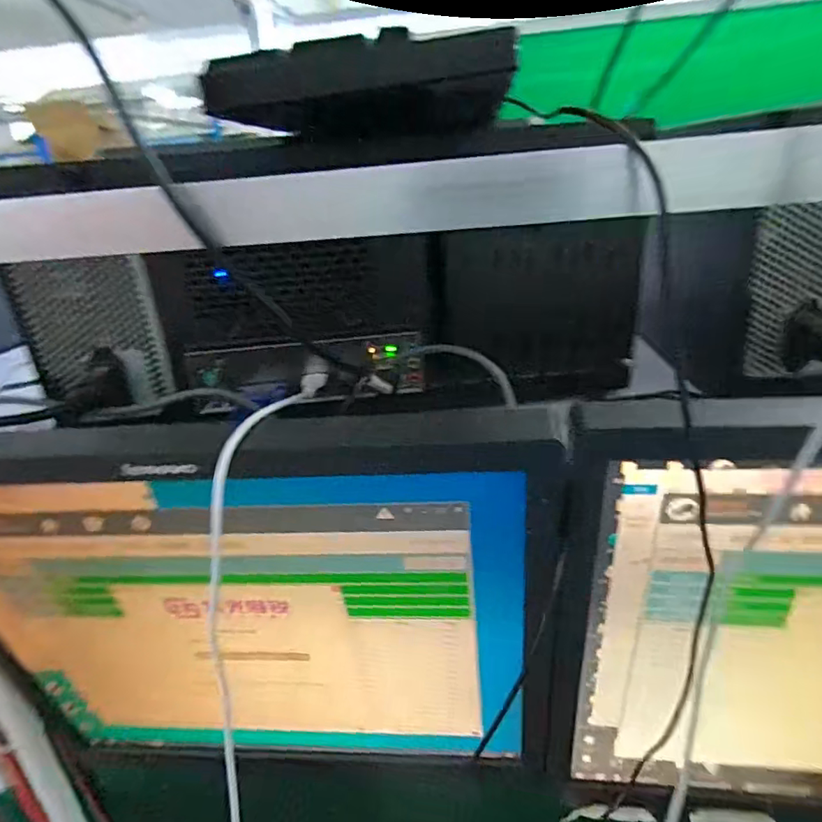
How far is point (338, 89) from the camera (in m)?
0.23
